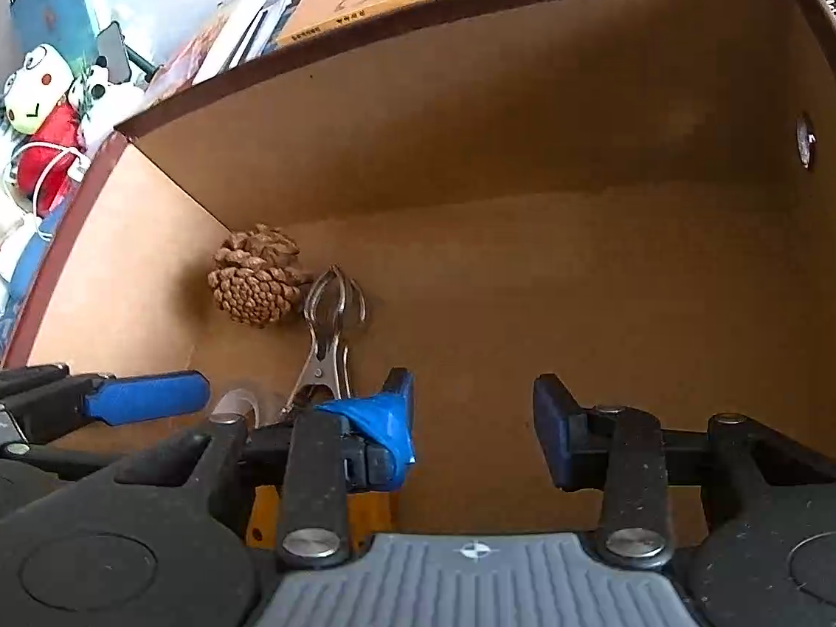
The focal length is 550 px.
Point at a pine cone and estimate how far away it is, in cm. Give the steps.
Position in the image: (257, 278)
Opposite edges: (236, 232), (278, 320)
Span in pixels = sqrt((278 - 236)**2 + (320 - 232)**2) = 98 px
Physical span ~ 4.6 cm
Distance from the camera = focal length * physical span / span in pixels = 550 * 4.6 / 98 = 25.8 cm
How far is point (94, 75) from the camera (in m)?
0.528
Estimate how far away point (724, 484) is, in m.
0.069
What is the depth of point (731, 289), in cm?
19.4
